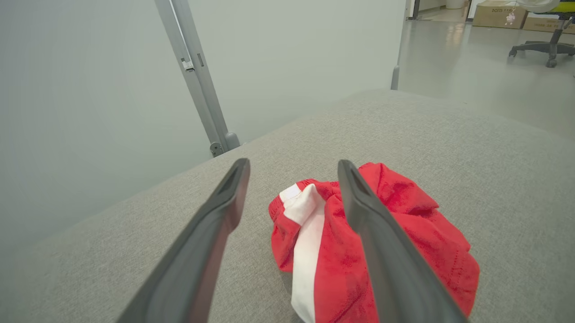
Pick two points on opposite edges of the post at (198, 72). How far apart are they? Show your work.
Real size ≈ 7.3 cm
Endpoints: (184, 78), (208, 69)
Size in pixels = √((208 − 184)² + (78 − 69)²) = 26 px
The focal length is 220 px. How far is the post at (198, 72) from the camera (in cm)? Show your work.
Depth = focal length × real size / size in pixels = 220 × 7.3 / 26 = 61.8 cm
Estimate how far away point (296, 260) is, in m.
0.172
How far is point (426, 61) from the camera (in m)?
2.033
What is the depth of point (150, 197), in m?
0.350
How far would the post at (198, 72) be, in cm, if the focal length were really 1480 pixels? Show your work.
Depth = focal length × real size / size in pixels = 1480 × 7.3 / 26 = 415.5 cm
